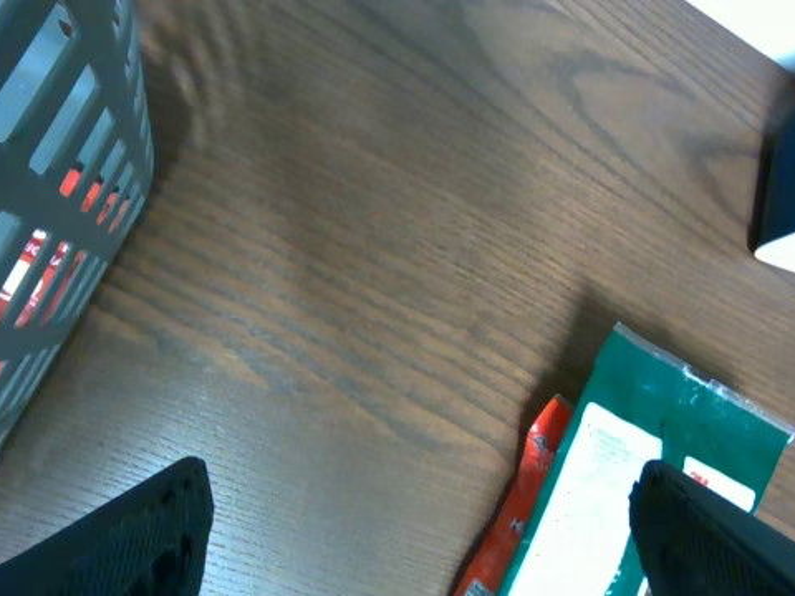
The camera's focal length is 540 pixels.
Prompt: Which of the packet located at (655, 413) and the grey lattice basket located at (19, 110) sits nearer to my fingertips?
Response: The grey lattice basket.

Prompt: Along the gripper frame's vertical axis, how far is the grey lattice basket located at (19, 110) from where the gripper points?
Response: Up: 2.4 inches.

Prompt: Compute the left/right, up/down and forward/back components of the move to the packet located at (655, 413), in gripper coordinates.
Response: Right: 5.1 inches, then down: 4.4 inches, then forward: 6.4 inches.

